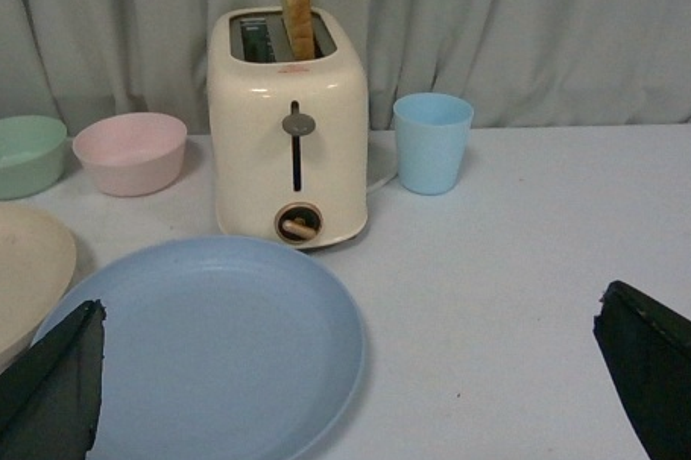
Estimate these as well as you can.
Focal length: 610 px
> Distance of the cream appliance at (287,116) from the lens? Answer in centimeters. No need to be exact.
About 44 cm.
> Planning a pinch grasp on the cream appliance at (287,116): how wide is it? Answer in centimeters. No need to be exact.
It measures about 12 cm.
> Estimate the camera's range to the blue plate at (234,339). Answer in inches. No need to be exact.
Around 17 in.
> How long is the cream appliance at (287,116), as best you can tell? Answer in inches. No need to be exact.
7 in or so.
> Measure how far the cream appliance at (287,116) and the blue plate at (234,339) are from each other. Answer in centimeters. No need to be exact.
About 17 cm, straight-line.
